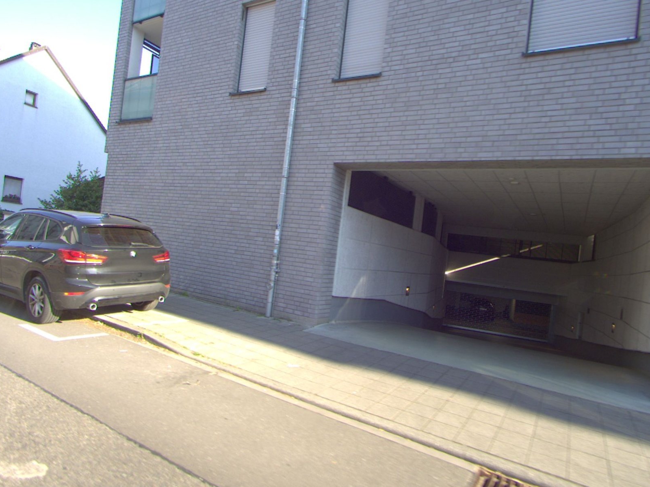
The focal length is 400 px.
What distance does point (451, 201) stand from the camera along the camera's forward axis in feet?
39.8

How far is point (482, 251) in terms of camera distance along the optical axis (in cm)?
2023

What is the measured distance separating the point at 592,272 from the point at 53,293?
16865 mm

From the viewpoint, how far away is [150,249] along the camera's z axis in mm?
6394

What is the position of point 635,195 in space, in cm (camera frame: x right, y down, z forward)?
(689, -102, 861)

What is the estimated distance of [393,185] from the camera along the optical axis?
10665mm

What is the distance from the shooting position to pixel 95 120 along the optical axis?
28.2 m

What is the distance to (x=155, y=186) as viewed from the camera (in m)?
10.3

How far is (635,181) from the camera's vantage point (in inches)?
292

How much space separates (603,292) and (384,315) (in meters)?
8.30

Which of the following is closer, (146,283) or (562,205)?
(146,283)

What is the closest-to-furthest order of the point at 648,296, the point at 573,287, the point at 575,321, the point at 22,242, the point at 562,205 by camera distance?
1. the point at 22,242
2. the point at 648,296
3. the point at 562,205
4. the point at 575,321
5. the point at 573,287

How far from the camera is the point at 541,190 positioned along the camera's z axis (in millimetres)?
9214

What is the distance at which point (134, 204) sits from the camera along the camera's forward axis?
35.1 ft

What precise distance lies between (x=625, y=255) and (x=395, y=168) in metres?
8.07

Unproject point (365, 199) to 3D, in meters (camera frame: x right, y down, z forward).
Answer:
(0.92, -0.95, 8.94)

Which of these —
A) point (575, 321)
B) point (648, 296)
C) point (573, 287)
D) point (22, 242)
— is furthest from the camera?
point (573, 287)

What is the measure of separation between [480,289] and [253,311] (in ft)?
54.9

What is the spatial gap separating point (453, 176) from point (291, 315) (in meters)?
4.71

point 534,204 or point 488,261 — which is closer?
point 534,204

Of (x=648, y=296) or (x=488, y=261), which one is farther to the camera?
(x=488, y=261)

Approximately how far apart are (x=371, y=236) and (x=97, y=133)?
26519 mm

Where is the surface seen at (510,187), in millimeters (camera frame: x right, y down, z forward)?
(4349, -1275, 9249)
